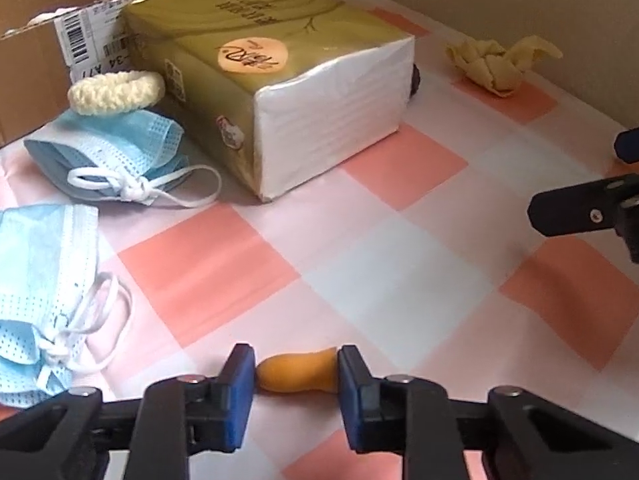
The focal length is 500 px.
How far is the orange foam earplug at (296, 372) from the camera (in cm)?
15.9
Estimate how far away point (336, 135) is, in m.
0.224
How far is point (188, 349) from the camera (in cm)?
17.2
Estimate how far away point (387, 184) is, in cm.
23.1
